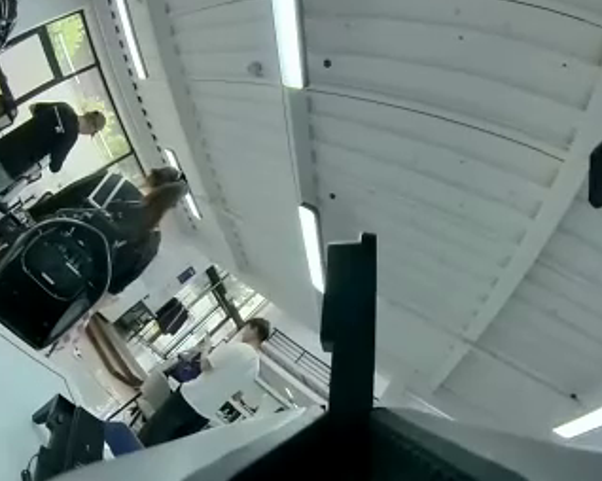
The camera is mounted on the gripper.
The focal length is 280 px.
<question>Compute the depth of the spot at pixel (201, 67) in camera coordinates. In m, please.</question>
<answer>2.918</answer>
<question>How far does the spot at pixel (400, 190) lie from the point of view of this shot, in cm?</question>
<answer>212.3</answer>
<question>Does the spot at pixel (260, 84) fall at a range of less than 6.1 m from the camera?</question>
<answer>Yes</answer>
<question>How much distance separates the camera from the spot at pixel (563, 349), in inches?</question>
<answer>67.1</answer>
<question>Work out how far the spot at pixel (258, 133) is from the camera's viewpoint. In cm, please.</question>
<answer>293.3</answer>
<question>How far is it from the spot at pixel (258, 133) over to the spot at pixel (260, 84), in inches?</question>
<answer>21.4</answer>
